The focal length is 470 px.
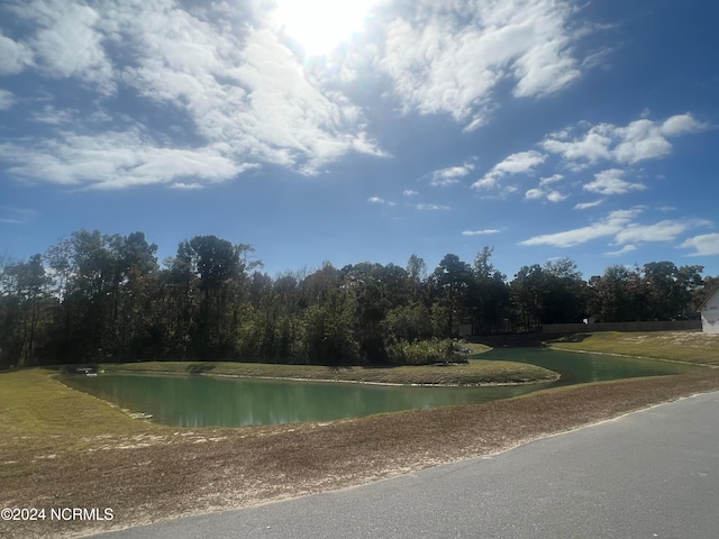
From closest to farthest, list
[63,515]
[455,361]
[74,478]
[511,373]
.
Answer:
[63,515] < [74,478] < [511,373] < [455,361]

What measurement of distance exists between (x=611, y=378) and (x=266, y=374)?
28.8 meters

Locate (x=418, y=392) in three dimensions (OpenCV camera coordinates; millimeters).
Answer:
(3886, 8106, 30703)

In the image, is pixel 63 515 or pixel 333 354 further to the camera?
pixel 333 354

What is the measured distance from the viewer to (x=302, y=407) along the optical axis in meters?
25.2

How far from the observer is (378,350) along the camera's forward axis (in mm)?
46750

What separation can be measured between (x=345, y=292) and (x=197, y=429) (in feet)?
129

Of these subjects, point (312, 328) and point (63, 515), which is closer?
point (63, 515)

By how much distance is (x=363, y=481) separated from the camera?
781cm

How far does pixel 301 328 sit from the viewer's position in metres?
51.4

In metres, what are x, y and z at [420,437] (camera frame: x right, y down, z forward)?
(1.47, 4.02, 11.16)

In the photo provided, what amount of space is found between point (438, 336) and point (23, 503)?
4555cm

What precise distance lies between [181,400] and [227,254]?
140 feet

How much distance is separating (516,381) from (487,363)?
5.90m

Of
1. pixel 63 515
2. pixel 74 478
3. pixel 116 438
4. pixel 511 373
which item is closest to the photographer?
pixel 63 515

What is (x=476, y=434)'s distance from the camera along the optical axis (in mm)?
11320

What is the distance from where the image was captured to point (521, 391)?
28.9 metres

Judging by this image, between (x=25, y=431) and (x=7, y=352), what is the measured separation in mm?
55572

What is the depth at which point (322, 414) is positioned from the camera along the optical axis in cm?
2222

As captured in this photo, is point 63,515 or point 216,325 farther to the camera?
point 216,325

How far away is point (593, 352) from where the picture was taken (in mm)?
64188

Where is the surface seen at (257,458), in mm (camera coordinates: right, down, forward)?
(-2054, 3824, 9414)

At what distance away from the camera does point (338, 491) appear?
7.29 metres
